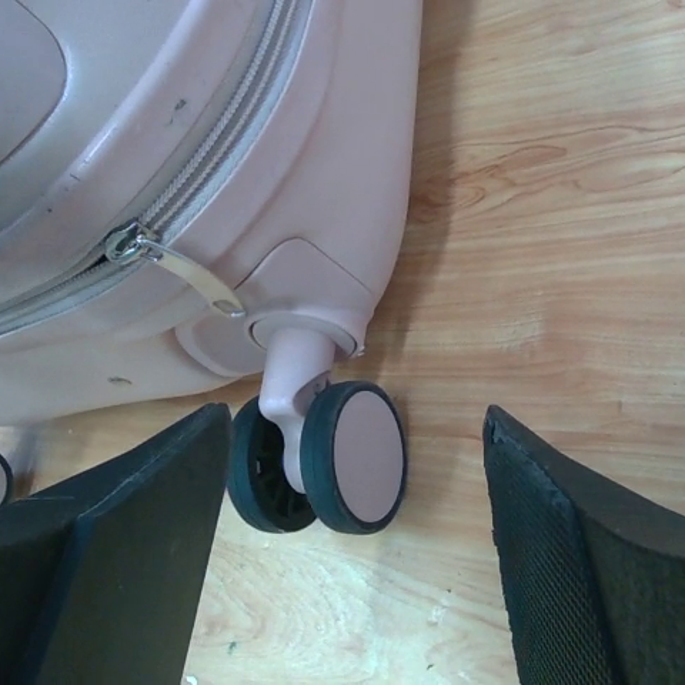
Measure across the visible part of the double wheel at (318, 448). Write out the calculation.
Actual size ≈ 4.2 cm
Endpoints: (317, 518), (319, 392)
Size in the image = √((319 − 317)² + (518 − 392)²) = 126 px
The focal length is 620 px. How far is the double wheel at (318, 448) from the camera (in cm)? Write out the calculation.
Distance from the camera = focal length × actual size ÷ size in the image = 620 × 4.2 ÷ 126 = 20.7 cm
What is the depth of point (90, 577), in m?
0.078
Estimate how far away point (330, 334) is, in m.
0.225
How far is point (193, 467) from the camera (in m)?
0.120
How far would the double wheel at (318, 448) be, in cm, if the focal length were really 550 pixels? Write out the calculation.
Distance from the camera = focal length × actual size ÷ size in the image = 550 × 4.2 ÷ 126 = 18.3 cm
